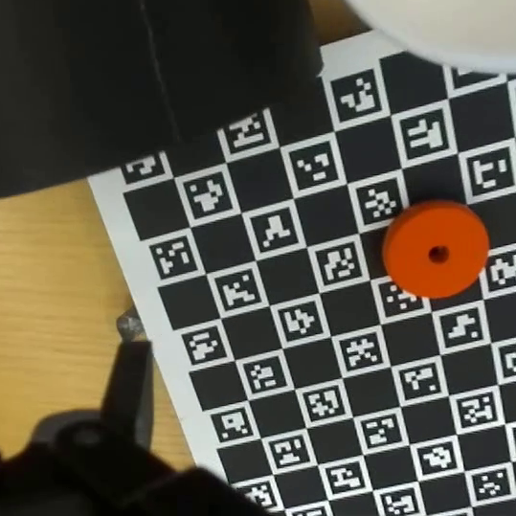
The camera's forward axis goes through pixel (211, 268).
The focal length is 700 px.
<question>Determine the 3D coordinates of the orange disc in the camera frame, defined as x forward, y right, z up, and express them in m.</question>
<answer>(0.264, 0.084, 0.009)</answer>
<question>Output the position of the black tape roll relative to the camera: x, y, z in m, axes x forward, y right, z up.</question>
<answer>(0.144, -0.029, 0.044)</answer>
